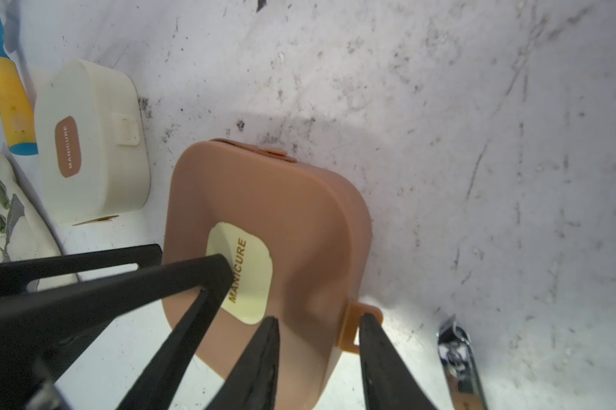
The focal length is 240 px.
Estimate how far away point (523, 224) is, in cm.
8.9
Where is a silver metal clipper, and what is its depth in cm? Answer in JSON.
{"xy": [457, 353], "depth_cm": 9.2}
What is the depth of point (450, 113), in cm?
9.7
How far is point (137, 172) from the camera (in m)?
0.177
